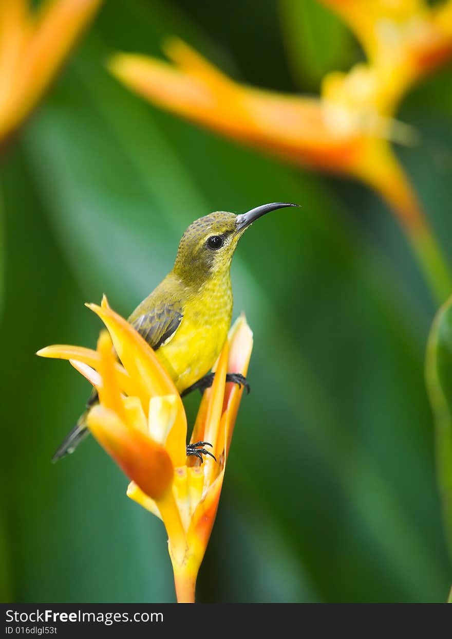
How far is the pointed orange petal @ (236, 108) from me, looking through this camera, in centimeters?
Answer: 44.2
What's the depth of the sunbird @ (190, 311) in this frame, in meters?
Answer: 0.306
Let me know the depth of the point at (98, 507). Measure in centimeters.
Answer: 50.3
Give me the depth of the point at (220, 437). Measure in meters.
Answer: 0.274
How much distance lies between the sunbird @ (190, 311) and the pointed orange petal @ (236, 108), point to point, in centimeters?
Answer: 15.9
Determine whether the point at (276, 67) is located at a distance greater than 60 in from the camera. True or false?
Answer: False
